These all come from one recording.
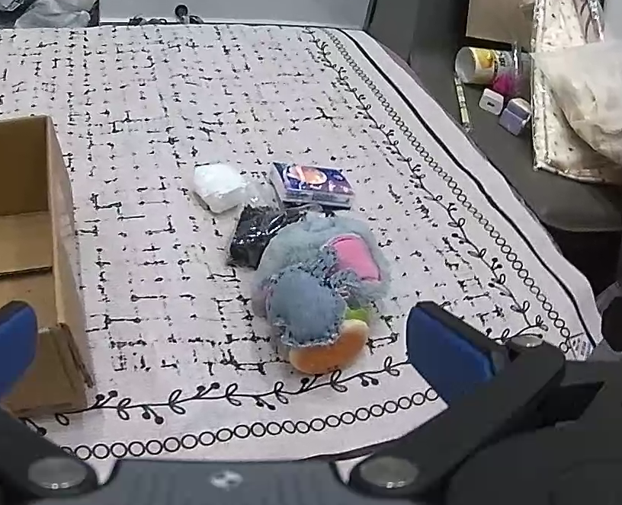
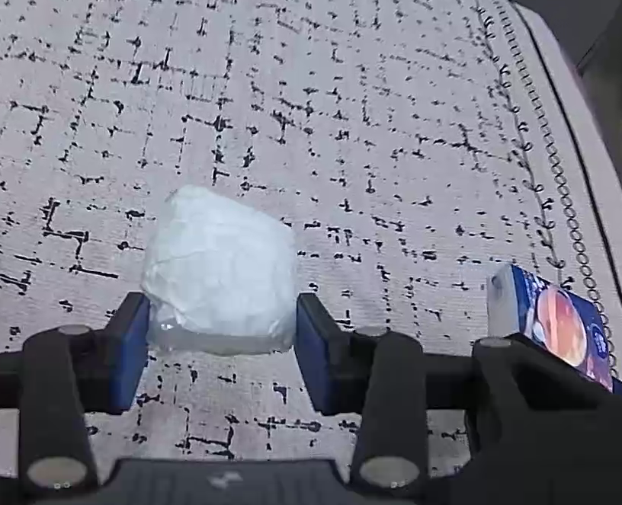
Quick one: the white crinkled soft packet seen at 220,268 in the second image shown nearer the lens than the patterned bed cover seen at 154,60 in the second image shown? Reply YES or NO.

YES

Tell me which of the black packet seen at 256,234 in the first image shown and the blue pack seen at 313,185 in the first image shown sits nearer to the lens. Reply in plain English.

I'd say the black packet.

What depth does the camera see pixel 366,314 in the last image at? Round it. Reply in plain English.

I'd say 31 centimetres.

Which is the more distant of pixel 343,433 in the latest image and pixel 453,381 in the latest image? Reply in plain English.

The more distant is pixel 343,433 in the latest image.

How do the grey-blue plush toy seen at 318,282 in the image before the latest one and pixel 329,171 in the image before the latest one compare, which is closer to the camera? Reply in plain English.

The grey-blue plush toy seen at 318,282 in the image before the latest one, I think.

